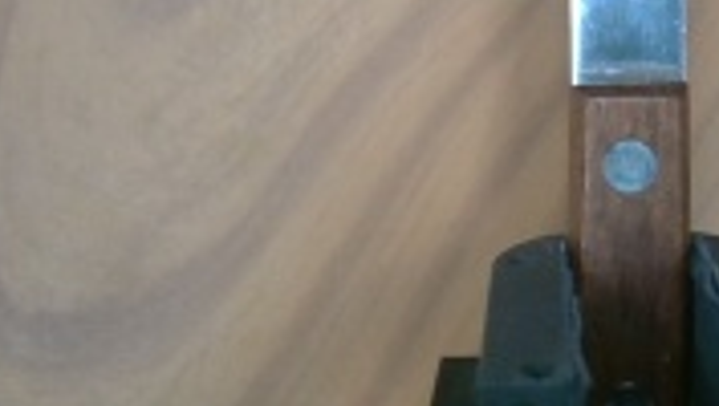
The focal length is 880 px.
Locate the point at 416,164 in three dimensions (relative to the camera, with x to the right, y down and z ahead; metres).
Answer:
(0.008, -0.005, 0.117)

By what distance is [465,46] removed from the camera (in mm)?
117

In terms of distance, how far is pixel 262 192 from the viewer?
0.119 meters

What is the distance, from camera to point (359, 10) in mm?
119

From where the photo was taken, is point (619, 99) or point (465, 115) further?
point (465, 115)

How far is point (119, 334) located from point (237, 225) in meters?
0.020

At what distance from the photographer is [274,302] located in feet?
0.389

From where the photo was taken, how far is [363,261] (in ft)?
0.385

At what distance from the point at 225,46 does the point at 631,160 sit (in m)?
0.058

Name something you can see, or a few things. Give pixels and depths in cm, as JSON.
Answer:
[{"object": "brown wooden handle", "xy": [631, 249], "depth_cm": 8.6}]

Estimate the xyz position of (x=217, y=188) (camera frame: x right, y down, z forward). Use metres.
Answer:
(-0.017, -0.002, 0.120)

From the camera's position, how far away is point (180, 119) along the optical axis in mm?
121

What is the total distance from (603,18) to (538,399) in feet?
0.133

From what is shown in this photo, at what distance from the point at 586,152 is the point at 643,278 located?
14 mm

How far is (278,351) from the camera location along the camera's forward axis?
11.8 centimetres

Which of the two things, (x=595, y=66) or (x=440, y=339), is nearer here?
(x=595, y=66)

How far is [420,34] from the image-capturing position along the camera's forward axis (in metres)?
0.118
